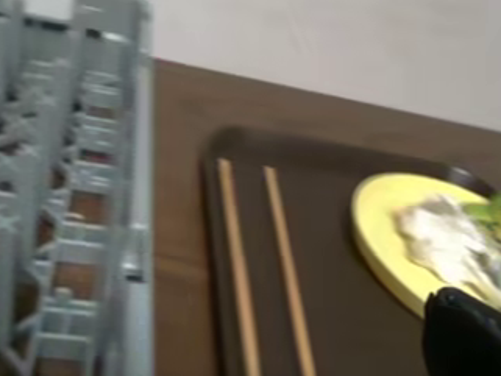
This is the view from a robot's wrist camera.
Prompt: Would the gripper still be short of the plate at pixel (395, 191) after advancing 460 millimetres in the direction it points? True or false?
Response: false

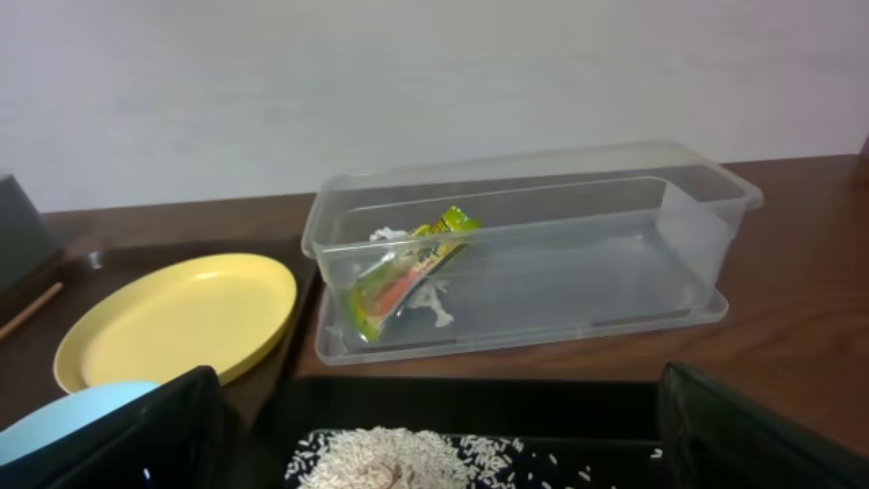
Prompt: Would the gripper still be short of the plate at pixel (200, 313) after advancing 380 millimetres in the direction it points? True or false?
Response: false

